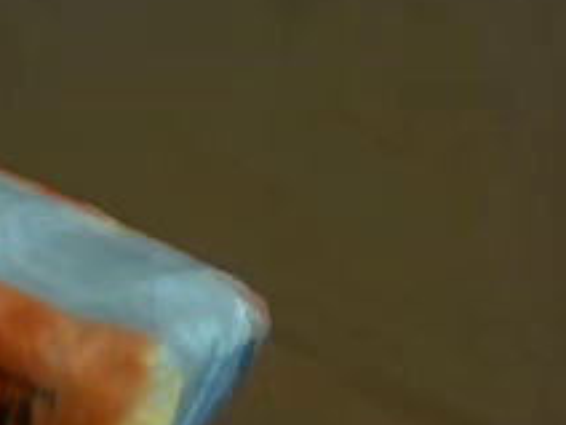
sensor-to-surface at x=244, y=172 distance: 38.8 centimeters
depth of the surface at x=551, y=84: 34.5 centimeters
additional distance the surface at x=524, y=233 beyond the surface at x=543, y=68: 9.0 centimeters
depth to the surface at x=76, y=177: 39.1 centimeters
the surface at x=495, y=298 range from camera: 47.8 centimeters
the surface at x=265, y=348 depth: 50.0 centimeters
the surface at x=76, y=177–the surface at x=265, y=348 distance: 16.6 centimeters
